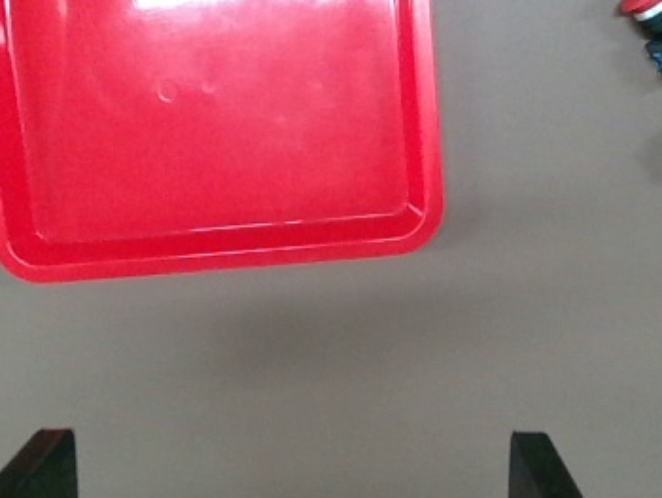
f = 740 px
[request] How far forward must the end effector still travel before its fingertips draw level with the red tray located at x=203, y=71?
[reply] 15.4 in.
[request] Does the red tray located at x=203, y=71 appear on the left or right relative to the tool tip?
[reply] Left.
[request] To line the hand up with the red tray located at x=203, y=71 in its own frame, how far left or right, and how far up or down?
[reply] Left by 3.6 in / up by 4.0 in.
